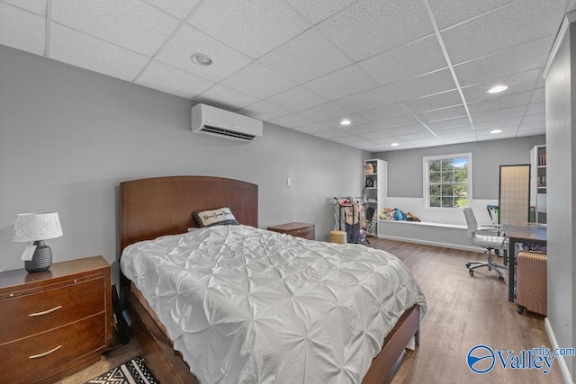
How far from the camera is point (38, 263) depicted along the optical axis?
1.77m

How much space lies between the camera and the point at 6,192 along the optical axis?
1.89m

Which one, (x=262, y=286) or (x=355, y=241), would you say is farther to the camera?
(x=355, y=241)

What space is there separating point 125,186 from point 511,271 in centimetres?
437

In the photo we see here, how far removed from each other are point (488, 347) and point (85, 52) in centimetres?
412

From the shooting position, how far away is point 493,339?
2.10 m

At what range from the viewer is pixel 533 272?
2.46m

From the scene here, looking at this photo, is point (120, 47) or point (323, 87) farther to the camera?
point (323, 87)

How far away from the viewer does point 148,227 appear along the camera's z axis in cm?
256

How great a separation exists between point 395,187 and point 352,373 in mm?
6409

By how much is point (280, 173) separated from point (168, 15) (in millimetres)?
2819

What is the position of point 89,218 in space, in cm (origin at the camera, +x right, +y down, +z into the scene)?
(-189, 26, 229)

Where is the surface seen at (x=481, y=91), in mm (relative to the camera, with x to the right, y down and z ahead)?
(2191, -1139, 2711)

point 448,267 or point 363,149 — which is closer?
point 448,267

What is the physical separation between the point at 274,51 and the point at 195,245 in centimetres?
182

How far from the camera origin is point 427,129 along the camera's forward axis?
14.4 feet

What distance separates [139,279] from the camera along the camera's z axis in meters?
1.82

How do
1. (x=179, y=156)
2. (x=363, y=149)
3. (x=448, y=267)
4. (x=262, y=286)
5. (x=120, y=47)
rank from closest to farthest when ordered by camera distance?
(x=262, y=286) < (x=120, y=47) < (x=179, y=156) < (x=448, y=267) < (x=363, y=149)

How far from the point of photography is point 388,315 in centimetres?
152

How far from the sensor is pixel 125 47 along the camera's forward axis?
190 cm

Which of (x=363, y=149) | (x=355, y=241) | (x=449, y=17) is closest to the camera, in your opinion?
(x=449, y=17)

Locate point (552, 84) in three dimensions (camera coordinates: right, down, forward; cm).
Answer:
(219, -90, 199)

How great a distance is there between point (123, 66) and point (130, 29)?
652mm
